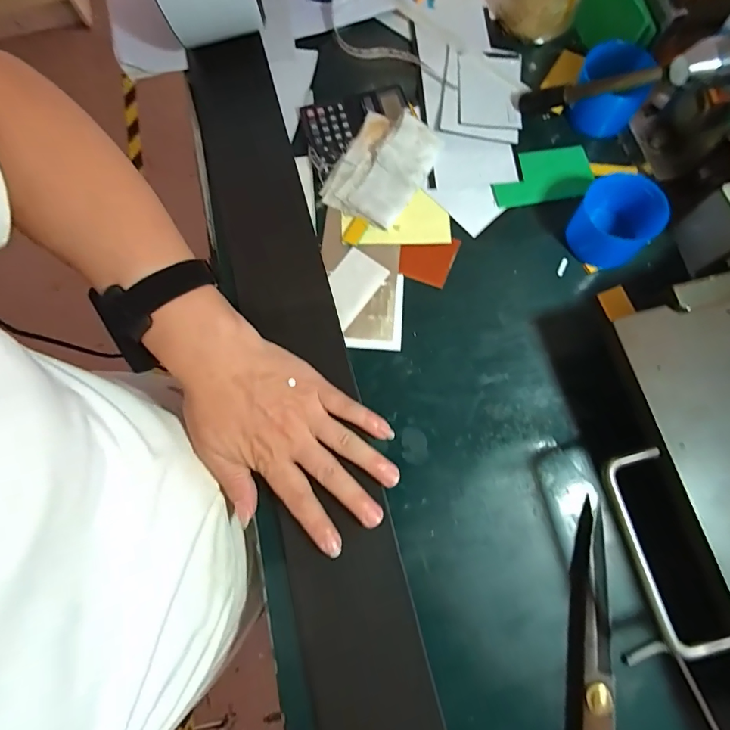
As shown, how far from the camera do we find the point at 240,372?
310 mm

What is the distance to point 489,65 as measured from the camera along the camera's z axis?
416mm

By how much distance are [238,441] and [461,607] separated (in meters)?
0.201

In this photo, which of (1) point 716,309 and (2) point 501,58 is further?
(2) point 501,58

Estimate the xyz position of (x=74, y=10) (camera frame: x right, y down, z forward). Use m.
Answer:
(-1.132, -1.388, 1.658)

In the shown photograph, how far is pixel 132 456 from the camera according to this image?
0.274 metres

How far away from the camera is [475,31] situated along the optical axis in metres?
0.427

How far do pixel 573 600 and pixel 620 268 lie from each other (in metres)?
0.271

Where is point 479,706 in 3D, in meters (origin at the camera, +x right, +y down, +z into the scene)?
(0.079, 0.232, 0.296)

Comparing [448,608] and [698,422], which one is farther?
[448,608]

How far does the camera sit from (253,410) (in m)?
0.314

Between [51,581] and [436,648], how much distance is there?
9.33 inches

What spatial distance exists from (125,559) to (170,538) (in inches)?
1.29

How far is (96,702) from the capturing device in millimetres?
218

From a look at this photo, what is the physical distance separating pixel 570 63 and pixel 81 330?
54.1 centimetres

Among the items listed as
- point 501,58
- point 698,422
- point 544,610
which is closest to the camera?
point 698,422

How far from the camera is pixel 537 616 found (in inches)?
11.96

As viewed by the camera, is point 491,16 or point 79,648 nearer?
point 79,648

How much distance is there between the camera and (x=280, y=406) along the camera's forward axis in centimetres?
32.0

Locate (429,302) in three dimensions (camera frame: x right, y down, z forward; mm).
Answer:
(57, -56, 367)

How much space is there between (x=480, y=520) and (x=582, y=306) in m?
0.199

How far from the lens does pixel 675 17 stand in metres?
0.328

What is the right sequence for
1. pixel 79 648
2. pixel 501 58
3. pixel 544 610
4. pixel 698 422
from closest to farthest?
pixel 79 648 < pixel 698 422 < pixel 544 610 < pixel 501 58
